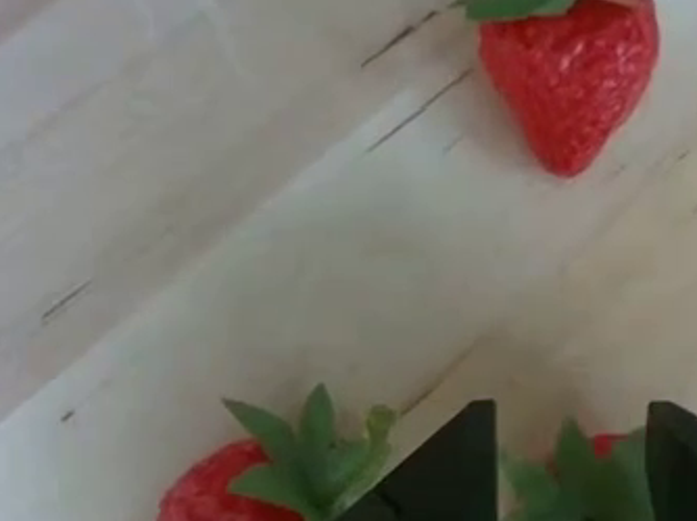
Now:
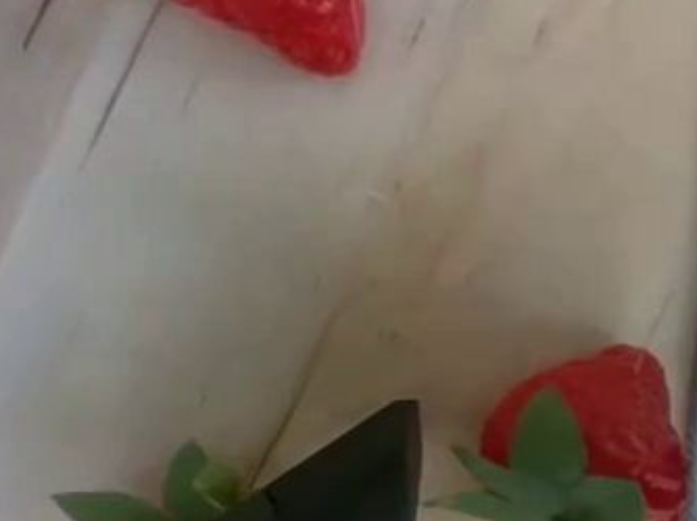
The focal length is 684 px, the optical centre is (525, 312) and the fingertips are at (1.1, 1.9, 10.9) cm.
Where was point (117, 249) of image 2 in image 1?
[349, 230]
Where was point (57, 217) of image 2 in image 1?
[319, 190]
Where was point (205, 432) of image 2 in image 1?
[347, 393]
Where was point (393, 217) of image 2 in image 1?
[552, 290]
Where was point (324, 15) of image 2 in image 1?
[589, 140]
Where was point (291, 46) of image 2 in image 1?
[549, 147]
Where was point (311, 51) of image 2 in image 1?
[564, 156]
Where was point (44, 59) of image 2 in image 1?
[369, 80]
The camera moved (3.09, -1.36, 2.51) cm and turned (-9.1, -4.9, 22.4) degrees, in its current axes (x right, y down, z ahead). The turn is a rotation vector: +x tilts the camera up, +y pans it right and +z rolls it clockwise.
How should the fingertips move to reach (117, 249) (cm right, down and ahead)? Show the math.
Match in image 1: (349, 230)
Lens distortion: small
With the camera's turn undone = (349, 230) rotated by (9.1, 4.9, -22.4) degrees = (367, 186)
Parallax in x = 367 - 117 = 250 px
Pixels from centre = 367 - 525 = -158 px
Depth = (focal length * move right - pixels from centre * move ahead) / parallax = (684 * 3.09 - (-158) * 2.51) / 250 = (2113.56 - (-396.58)) / 250 = 2510.14 / 250 = 10.0 cm
Right of the camera = (x - centre x) * depth / focal length = (117 - 525) * 10.0 / 684 = -6.0 cm
Down from the camera = (y - centre y) * depth / focal length = (249 - 312) * 10.0 / 684 = -0.9 cm
From the fingertips = (right, down, depth) - fingertips = (-6.0, -0.9, 10.0) - (1.1, 1.9, 10.9) = (-7.1, -2.8, -0.9) cm
Between the fingers? no
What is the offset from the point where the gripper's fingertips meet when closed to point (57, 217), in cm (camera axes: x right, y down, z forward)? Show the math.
Match in image 1: (319, 190)
Lens distortion: small
With the camera's turn undone = (319, 190) rotated by (9.1, 4.9, -22.4) degrees = (323, 160)
Parallax in x = 323 - 57 = 266 px
Pixels from centre = 323 - 525 = -202 px
Depth = (focal length * move right - pixels from centre * move ahead) / parallax = (684 * 3.09 - (-202) * 2.51) / 266 = (2113.56 - (-507.02)) / 266 = 2620.58 / 266 = 9.9 cm
Right of the camera = (x - centre x) * depth / focal length = (57 - 525) * 9.9 / 684 = -6.8 cm
Down from the camera = (y - centre y) * depth / focal length = (217 - 312) * 9.9 / 684 = -1.4 cm
From the fingertips = (right, down, depth) - fingertips = (-6.8, -1.4, 9.9) - (1.1, 1.9, 10.9) = (-7.9, -3.3, -1.0) cm
Between the fingers? no
